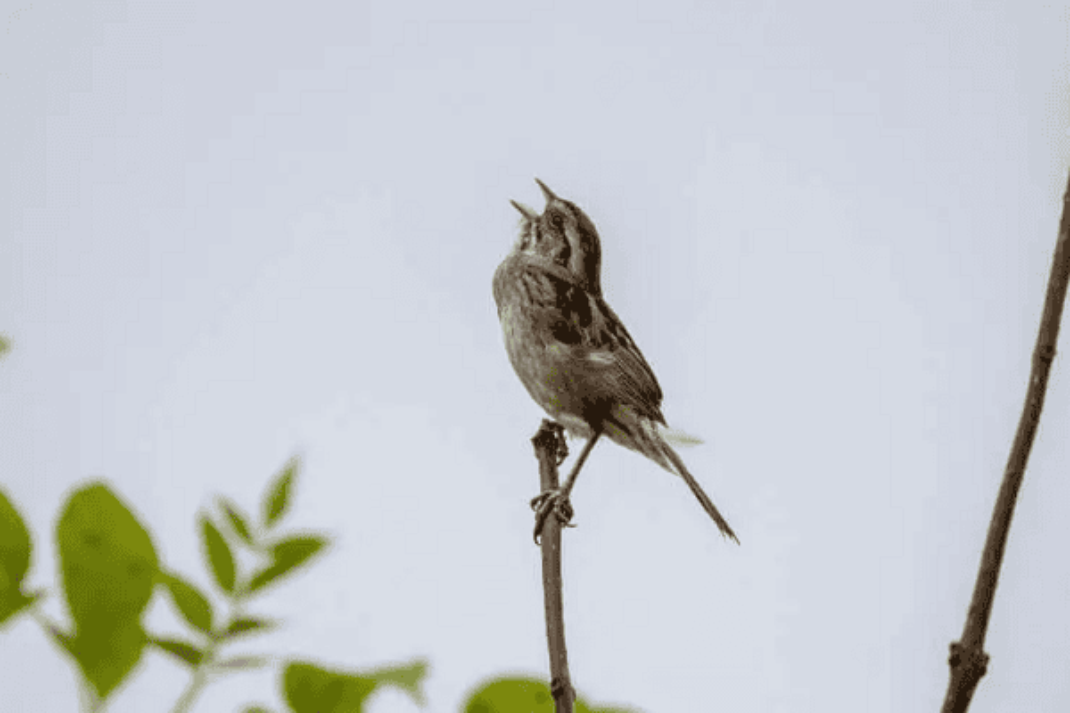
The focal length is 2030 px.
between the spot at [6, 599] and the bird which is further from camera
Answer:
the bird
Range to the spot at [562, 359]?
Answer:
approx. 62.0 centimeters
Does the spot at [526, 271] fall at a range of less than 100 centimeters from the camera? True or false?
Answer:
true
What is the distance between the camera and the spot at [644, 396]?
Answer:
approx. 61.8 centimeters
